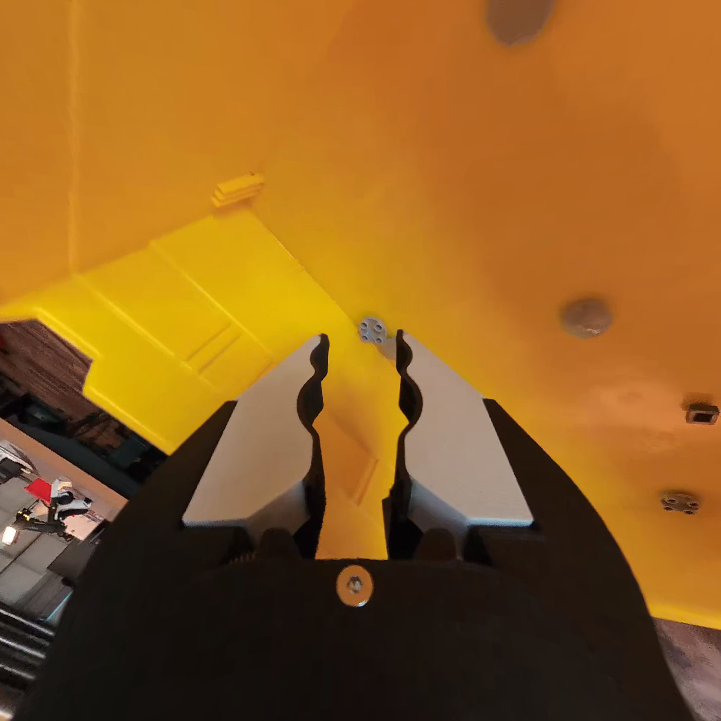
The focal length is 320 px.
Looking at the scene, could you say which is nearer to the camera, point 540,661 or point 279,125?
point 540,661

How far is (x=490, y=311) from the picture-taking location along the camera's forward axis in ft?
0.449

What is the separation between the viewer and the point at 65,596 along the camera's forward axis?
15.954 feet

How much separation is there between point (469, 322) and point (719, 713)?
3.799m

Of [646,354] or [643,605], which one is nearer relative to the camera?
[643,605]

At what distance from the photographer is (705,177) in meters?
0.086

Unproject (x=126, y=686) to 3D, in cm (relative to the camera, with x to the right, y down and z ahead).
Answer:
(-3.0, 4.2, 4.1)

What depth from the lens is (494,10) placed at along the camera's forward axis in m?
0.082

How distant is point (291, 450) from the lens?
0.078m

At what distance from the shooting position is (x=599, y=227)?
0.102 meters

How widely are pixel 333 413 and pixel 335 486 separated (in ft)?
0.108

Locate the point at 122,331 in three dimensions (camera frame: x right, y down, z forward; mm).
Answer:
(-81, -9, 109)

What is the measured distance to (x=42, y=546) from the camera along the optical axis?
4.963 m

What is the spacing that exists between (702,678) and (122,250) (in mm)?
3295

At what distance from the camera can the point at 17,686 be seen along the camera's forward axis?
3.871 m

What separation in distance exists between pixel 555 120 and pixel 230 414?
12.4 cm

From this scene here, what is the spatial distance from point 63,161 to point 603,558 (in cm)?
13.4

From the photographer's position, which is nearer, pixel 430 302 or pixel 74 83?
pixel 74 83

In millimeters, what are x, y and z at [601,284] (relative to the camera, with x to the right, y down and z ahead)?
(86, -27, 113)

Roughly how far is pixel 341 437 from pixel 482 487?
9.0cm

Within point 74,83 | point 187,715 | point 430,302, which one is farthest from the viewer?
point 430,302

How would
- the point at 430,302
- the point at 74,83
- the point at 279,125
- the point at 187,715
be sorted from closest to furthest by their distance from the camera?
the point at 187,715, the point at 74,83, the point at 279,125, the point at 430,302

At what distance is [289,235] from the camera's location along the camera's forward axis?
0.499 ft
